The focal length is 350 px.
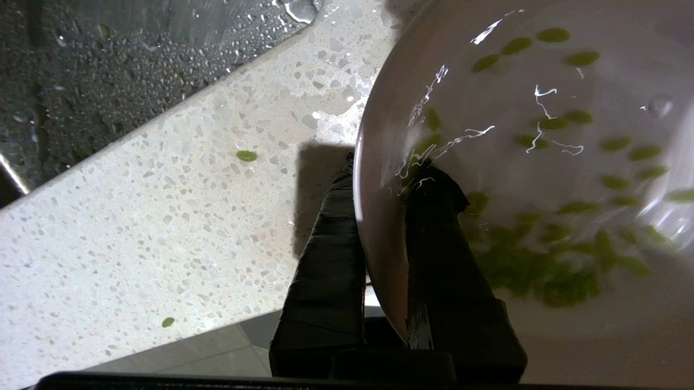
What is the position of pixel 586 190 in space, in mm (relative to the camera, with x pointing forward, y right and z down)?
(133, 91, -4)

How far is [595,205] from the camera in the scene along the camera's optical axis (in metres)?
0.134

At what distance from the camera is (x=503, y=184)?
135 millimetres

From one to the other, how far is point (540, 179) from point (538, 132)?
1.8cm

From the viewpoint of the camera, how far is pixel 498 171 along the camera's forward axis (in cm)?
13.3

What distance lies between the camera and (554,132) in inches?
5.01

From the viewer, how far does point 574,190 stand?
133 millimetres

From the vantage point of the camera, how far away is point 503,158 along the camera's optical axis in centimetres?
13.1

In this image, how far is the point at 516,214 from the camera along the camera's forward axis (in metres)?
0.139

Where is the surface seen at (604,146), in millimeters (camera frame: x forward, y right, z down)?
(126, 93, -19)

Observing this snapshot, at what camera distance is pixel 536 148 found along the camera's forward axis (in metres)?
0.130

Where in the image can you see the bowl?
(543, 135)
